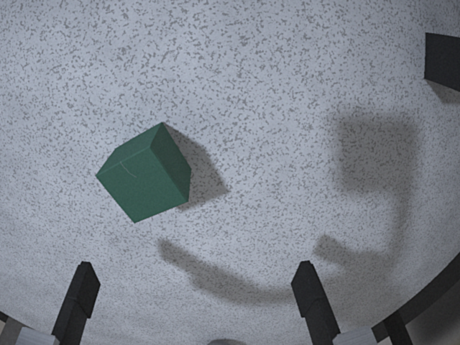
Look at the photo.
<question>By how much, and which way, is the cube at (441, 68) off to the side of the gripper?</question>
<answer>135 millimetres right</answer>
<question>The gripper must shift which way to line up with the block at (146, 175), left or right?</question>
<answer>left</answer>
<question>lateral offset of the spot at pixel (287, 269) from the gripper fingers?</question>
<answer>71 millimetres right</answer>
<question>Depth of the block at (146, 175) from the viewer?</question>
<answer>about 93 millimetres</answer>
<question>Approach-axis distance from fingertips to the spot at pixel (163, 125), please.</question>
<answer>about 40 millimetres</answer>
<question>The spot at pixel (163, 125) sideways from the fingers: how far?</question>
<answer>15 millimetres left</answer>
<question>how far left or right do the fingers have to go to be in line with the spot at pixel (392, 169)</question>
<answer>129 millimetres right</answer>
